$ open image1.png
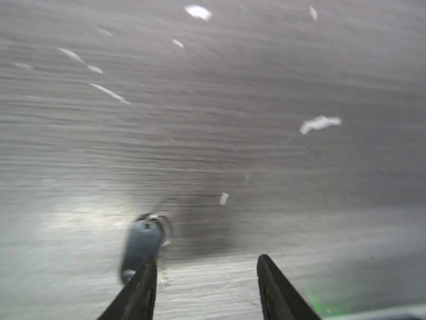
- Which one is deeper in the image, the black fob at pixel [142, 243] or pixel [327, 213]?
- pixel [327, 213]
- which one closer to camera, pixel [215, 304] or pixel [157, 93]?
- pixel [157, 93]
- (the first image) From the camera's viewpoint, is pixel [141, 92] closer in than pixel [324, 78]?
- yes
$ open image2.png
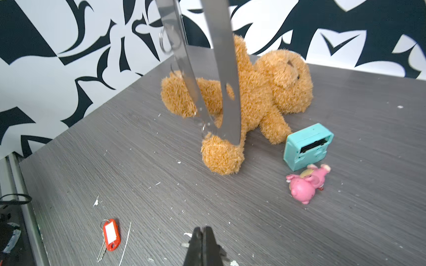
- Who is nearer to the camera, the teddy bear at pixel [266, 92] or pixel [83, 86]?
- the teddy bear at pixel [266, 92]
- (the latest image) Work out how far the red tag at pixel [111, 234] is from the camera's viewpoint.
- around 26.4 centimeters
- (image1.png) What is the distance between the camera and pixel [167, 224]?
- around 12.2 centimeters
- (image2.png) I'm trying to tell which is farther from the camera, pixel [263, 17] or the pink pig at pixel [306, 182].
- pixel [263, 17]
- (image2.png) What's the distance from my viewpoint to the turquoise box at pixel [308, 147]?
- around 27.6 centimeters
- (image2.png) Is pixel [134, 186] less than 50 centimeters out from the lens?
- yes
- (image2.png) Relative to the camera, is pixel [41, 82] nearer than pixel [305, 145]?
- no
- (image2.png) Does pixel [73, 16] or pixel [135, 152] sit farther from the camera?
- pixel [73, 16]
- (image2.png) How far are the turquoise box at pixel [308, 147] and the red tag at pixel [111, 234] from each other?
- around 35.1 centimeters
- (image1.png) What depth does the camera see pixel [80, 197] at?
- around 11.0 centimeters
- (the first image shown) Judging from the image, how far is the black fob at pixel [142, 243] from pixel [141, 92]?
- around 9.2 centimeters
